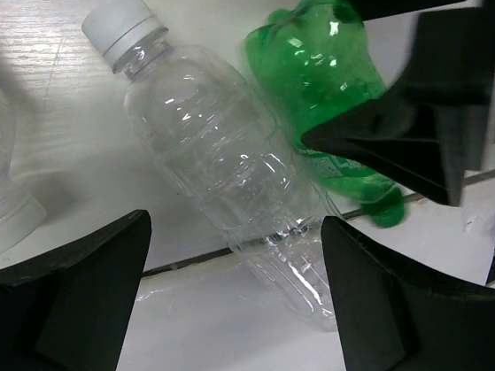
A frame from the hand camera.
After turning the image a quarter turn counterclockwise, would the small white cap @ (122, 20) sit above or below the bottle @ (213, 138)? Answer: below
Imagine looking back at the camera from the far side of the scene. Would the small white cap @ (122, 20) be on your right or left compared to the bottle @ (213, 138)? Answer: right
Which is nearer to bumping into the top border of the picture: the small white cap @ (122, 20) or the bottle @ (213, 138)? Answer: the small white cap
